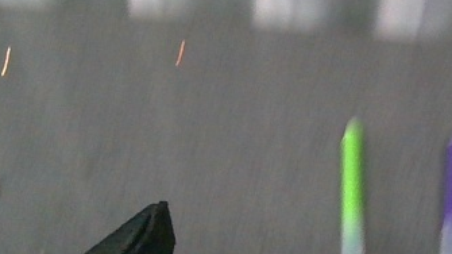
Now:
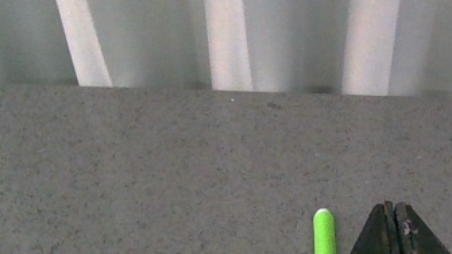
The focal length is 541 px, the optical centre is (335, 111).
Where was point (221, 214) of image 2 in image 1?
[259, 130]
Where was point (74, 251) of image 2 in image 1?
[130, 152]
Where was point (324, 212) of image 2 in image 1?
[353, 134]
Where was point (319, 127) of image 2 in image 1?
[350, 62]
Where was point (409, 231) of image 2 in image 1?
on the gripper
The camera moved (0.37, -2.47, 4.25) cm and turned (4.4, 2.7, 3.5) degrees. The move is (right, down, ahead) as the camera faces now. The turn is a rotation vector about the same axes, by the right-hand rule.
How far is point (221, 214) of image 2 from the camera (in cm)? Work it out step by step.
Match in image 1: (259, 130)
Lens distortion: small
With the camera's turn undone = (259, 130) rotated by (-4.4, -2.7, -3.5) degrees = (235, 178)
Parallax in y = 178 - 214 = -36 px
Pixels from centre = 178 - 111 = 67 px
Depth = (focal length * move down - pixels from centre * move ahead) / parallax = (541 * (-2.47) - 67 * 4.25) / (-36) = (-1336.27 - 284.75) / (-36) = -1621.02 / (-36) = 45.0 cm
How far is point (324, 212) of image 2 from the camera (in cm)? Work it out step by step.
Match in image 1: (353, 134)
Lens distortion: small
With the camera's turn undone = (353, 134) rotated by (-4.4, -2.7, -3.5) degrees = (330, 175)
Parallax in y = 175 - 212 = -37 px
Pixels from centre = 175 - 111 = 64 px
Depth = (focal length * move down - pixels from centre * move ahead) / parallax = (541 * (-2.47) - 64 * 4.25) / (-37) = (-1336.27 - 272) / (-37) = -1608.27 / (-37) = 43.5 cm
